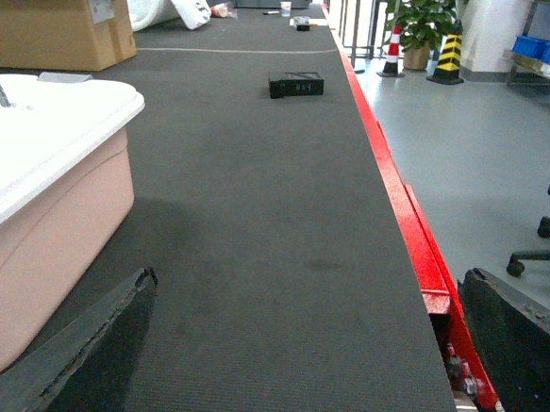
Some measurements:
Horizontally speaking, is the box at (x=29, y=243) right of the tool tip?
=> No
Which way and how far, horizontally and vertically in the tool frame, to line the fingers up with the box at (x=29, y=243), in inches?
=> Left by 7.9 inches, then down by 4.4 inches
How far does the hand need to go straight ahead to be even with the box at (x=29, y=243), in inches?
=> Around 6.2 inches
